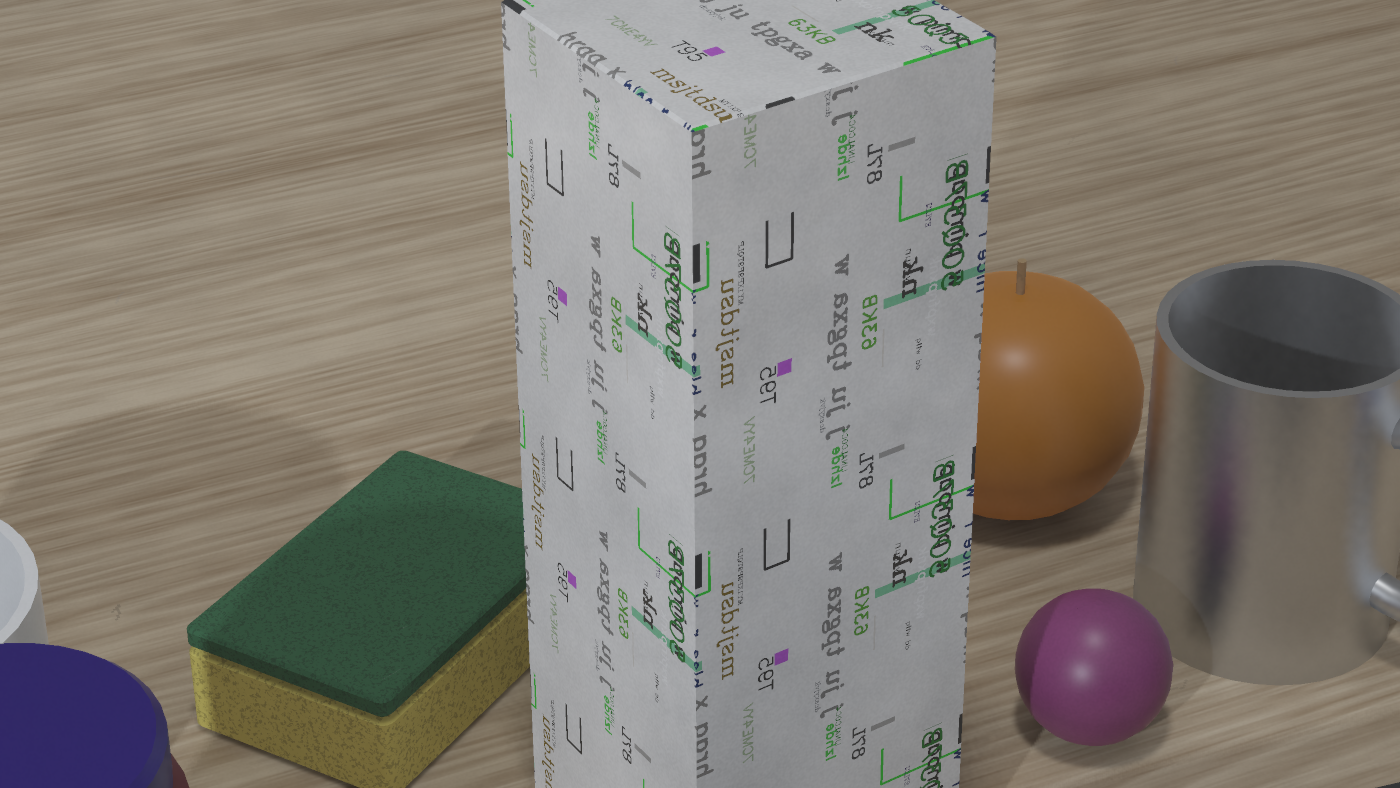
[request] the depth at the ball at (1093, 667)?
A. 3.492 m
B. 0.767 m
C. 1.636 m
D. 0.359 m
[reply] B
[request] Less than 1 m between the lens and point (1305, 602)?
A. No
B. Yes
[reply] B
[request] Camera-to-sponge at (373, 626) range?
A. 0.187 m
B. 0.301 m
C. 0.782 m
D. 0.485 m
[reply] C
[request] How much greater is the camera distance to point (410, 160) than to point (750, 647)?
A. 0.388 m
B. 0.085 m
C. 0.182 m
D. 0.040 m
[reply] A
[request] I'm trying to tell which is farther from the camera, point (1254, 49) or point (268, 581).
A. point (1254, 49)
B. point (268, 581)
[reply] A
[request] Can you tell how far point (971, 620) is from the camera?
A. 0.837 m
B. 0.420 m
[reply] A
